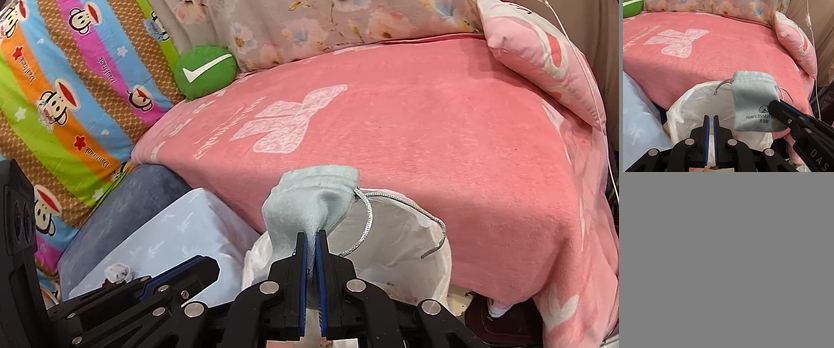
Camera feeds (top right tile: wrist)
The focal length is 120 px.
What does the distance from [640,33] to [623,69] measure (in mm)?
201

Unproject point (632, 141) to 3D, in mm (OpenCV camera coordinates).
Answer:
(-203, 121, 174)

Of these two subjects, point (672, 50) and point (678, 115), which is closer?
point (678, 115)

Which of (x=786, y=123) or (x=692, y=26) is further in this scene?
(x=692, y=26)

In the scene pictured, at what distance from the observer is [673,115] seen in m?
0.230

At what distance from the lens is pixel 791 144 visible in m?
0.412

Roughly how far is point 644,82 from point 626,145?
10.87 inches

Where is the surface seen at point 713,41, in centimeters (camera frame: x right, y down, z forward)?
(-5.7, -18.3, 46.5)

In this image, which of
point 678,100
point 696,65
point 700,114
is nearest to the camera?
point 678,100

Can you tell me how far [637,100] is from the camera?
248 millimetres

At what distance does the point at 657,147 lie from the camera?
187 mm

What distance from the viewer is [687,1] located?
2.367ft

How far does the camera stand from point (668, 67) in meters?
0.326

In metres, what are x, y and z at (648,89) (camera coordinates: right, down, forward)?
(-0.315, 0.014, 0.392)

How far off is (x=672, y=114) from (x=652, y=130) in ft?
0.200

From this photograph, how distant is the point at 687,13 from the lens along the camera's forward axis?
2.397 ft

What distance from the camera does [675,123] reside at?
0.730ft

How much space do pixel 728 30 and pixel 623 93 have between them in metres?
0.556

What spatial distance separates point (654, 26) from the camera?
50.3 cm

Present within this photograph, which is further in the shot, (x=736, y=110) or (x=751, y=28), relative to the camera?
(x=751, y=28)

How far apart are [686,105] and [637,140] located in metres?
0.154

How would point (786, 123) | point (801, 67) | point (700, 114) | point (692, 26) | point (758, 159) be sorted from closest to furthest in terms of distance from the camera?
1. point (758, 159)
2. point (786, 123)
3. point (700, 114)
4. point (692, 26)
5. point (801, 67)

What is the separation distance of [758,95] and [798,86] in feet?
1.129
